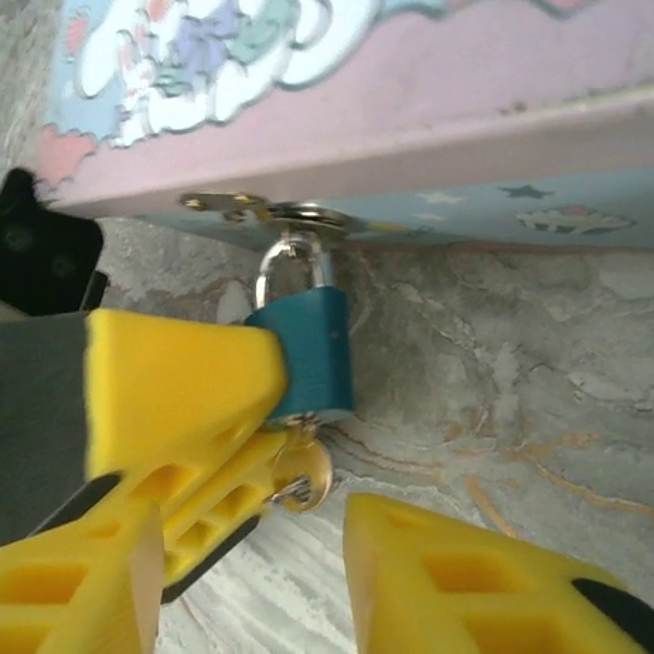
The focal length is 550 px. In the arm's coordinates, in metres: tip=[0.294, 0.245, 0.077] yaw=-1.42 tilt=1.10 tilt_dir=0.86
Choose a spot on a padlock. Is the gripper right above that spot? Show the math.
Padlock: pixel (307, 346)
Spot straight below the gripper: (455, 509)
Error right in the image ≈ 0.006 m, ignoring height (the point only appears left of the landing spot because of the viewpoint)
Error up in the image ≈ 0.031 m
Image right, in the arm's axes = (cos(yaw), sin(yaw)) = (cos(-1.42), sin(-1.42)) = (0.150, -0.989)
Image up, in the arm's axes = (-sin(yaw), cos(yaw)) = (0.989, 0.150)
Move = error right × image right + error up × image up = 0.006 × (0.150, -0.989) + 0.031 × (0.989, 0.150) = (0.032, -0.001) m
Target = tip + move = (0.294, 0.245) + (0.032, -0.001) = (0.326, 0.244) m
Length of the move = √(0.032² + (-0.001)²) = 0.032 m
Lined up (within 0.02 m)? 0.032 ≥ 0.02, so no
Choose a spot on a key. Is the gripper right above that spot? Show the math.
Key: pixel (306, 474)
Spot straight below the gripper: (455, 509)
Error right in the image ≈ -0.021 m
Error up in the image ≈ 0.008 m
Image right, in the arm's axes = (cos(yaw), sin(yaw)) = (cos(-1.42), sin(-1.42)) = (0.150, -0.989)
Image up, in the arm's axes = (-sin(yaw), cos(yaw)) = (0.989, 0.150)
Move = error right × image right + error up × image up = -0.021 × (0.150, -0.989) + 0.008 × (0.989, 0.150) = (0.005, 0.022) m
Target = tip + move = (0.294, 0.245) + (0.005, 0.022) = (0.299, 0.267) m
Length of the move = √(0.005² + 0.022²) = 0.023 m
Lined up (within 0.02 m)? 0.023 ≥ 0.02, so no
